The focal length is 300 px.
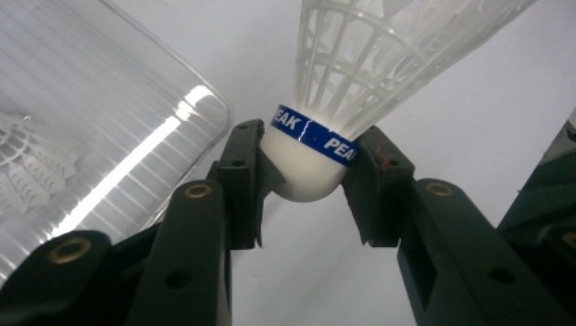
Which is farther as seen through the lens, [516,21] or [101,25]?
[516,21]

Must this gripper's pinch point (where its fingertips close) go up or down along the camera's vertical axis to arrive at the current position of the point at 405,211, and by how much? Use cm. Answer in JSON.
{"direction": "down", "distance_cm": 1.8}

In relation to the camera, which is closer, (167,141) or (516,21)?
(167,141)

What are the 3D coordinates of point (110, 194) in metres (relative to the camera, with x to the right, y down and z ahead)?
(-0.114, 0.020, 0.189)

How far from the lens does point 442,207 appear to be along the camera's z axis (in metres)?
0.070

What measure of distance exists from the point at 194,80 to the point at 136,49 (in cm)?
4.6

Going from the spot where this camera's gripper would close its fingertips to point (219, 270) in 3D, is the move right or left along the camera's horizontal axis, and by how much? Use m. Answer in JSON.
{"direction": "left", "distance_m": 0.018}

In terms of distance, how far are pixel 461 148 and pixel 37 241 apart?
0.290 metres

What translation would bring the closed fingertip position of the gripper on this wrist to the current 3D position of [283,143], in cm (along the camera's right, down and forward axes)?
(-0.6, -0.2, -1.3)

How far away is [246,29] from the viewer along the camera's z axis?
21.2 cm

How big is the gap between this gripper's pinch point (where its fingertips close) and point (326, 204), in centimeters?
10.0

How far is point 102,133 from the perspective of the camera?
19.3 cm

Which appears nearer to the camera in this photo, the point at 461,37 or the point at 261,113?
the point at 461,37

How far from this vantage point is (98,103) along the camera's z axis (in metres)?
0.196

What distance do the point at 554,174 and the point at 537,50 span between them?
126 millimetres

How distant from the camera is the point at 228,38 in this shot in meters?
0.210

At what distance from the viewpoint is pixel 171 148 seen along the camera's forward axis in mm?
196

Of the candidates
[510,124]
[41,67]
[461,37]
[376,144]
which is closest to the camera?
[461,37]

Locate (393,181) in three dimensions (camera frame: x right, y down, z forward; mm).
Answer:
(29, 5, 82)

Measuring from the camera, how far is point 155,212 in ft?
0.622

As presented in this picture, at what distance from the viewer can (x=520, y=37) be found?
0.230 m

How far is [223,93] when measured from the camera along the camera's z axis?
20.4 cm

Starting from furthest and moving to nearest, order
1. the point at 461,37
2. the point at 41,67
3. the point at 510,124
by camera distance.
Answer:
the point at 510,124, the point at 41,67, the point at 461,37

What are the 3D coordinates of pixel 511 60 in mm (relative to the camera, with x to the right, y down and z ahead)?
(173, -80, 227)

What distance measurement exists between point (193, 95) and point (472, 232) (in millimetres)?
184

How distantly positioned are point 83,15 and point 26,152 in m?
0.100

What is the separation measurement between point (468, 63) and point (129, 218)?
26.6cm
